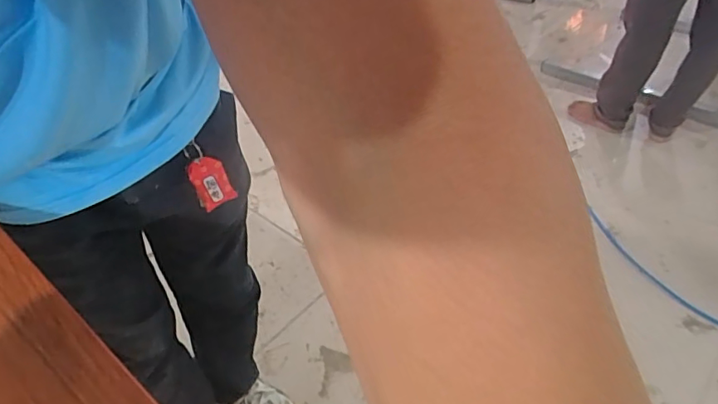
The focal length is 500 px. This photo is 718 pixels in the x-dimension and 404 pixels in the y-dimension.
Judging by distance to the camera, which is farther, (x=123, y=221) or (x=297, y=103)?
(x=123, y=221)

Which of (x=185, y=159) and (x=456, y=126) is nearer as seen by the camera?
(x=456, y=126)

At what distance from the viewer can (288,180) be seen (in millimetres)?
141

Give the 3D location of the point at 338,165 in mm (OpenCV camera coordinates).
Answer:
(-5, -9, 117)

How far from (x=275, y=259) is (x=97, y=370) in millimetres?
1169

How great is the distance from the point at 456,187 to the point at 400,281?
23mm

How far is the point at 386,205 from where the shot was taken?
109 mm

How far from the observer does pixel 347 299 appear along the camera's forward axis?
5.15 inches

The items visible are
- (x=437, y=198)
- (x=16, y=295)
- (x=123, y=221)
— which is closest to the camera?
(x=437, y=198)

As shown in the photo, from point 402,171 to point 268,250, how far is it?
56.91 inches

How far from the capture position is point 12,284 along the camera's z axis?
1.251 ft

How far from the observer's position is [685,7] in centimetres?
144.6

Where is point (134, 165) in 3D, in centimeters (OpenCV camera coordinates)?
(-26.1, -4.3, 56.0)

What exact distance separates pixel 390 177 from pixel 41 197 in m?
0.524

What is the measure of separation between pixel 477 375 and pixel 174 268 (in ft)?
2.657

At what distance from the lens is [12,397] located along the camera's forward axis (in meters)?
0.310

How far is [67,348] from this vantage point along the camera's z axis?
0.335 meters

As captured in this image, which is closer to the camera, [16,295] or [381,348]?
[381,348]

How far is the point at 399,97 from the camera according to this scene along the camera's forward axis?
10.7 cm

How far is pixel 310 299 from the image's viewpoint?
54.21 inches

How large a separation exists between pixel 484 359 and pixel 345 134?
5.5 centimetres

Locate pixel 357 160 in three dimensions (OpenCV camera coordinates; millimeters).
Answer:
(0, -10, 113)

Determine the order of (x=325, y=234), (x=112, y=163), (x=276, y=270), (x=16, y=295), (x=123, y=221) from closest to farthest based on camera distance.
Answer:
(x=325, y=234)
(x=16, y=295)
(x=112, y=163)
(x=123, y=221)
(x=276, y=270)
